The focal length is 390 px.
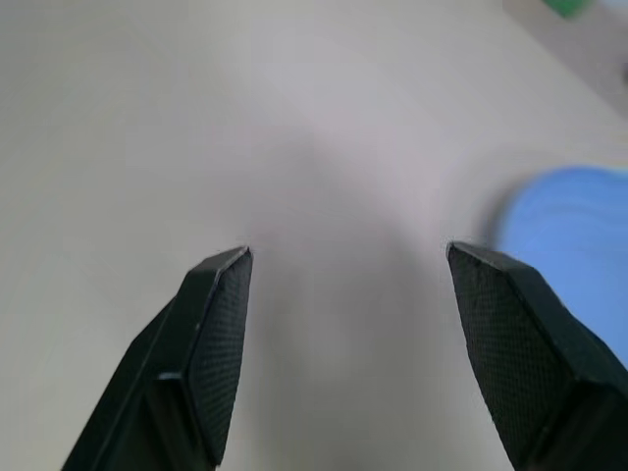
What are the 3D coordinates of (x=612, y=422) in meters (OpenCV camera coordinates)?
(0.045, 0.028, 0.057)

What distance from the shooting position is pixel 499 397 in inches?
2.90

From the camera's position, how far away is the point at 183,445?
0.06 m

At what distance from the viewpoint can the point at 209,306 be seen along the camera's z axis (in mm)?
68

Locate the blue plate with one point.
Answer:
[573, 235]

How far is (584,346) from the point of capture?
59 millimetres

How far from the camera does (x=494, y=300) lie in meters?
0.08

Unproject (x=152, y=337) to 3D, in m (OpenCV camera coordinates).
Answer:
(-0.026, 0.017, 0.064)

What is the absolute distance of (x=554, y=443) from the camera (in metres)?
0.06

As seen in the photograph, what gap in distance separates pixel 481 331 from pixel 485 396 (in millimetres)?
13

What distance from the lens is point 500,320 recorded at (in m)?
0.07

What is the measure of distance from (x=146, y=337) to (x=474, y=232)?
171mm

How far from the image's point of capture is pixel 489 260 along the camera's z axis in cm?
8.0

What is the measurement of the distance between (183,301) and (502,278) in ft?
0.19
